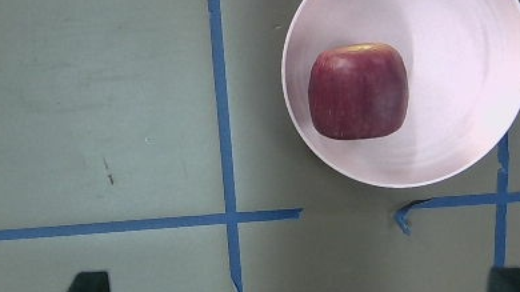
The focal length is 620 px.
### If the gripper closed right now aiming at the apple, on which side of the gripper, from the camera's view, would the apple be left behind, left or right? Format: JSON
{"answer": "right"}

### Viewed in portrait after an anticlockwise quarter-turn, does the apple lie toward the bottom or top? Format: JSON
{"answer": "top"}

